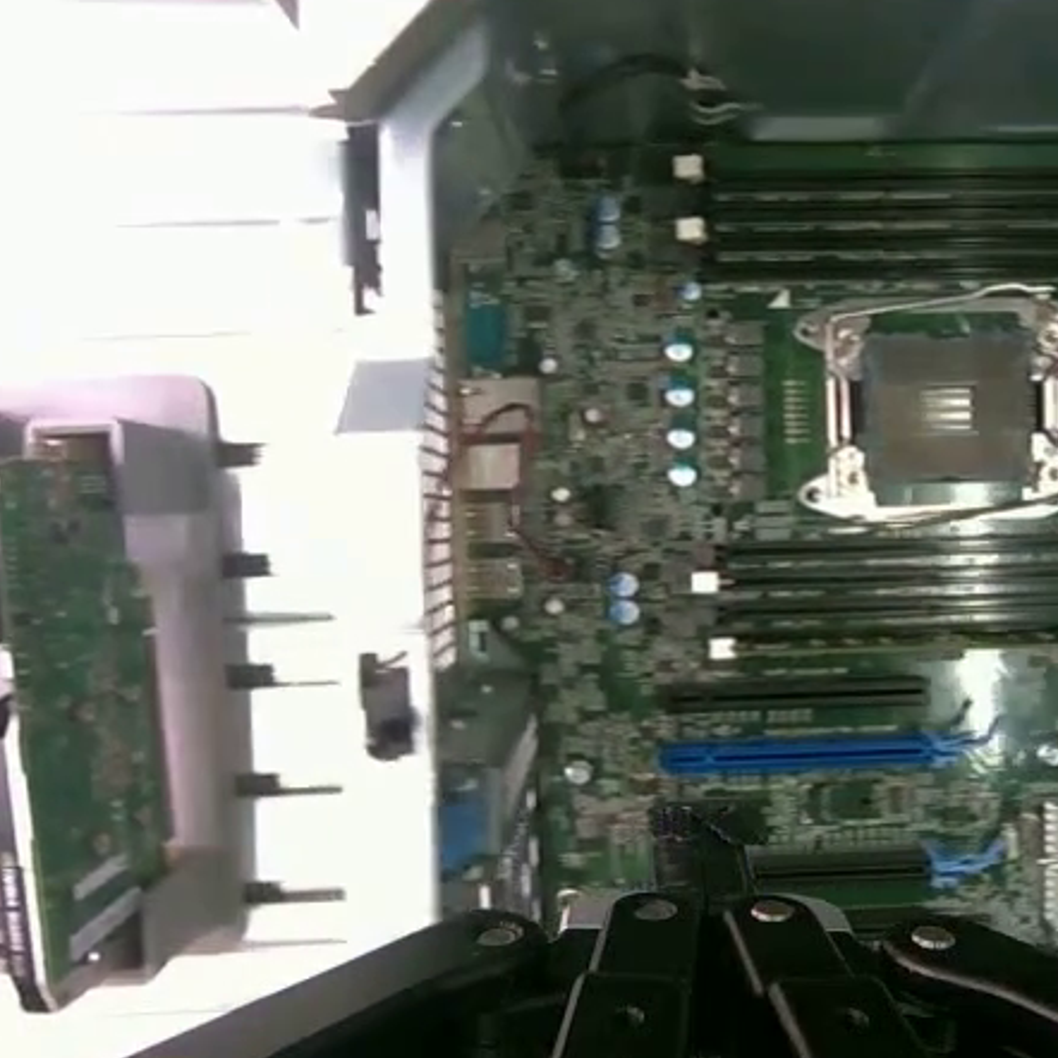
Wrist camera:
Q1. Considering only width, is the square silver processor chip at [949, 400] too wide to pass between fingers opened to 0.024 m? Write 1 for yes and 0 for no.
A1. 1

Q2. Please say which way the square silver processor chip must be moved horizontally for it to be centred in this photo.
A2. left

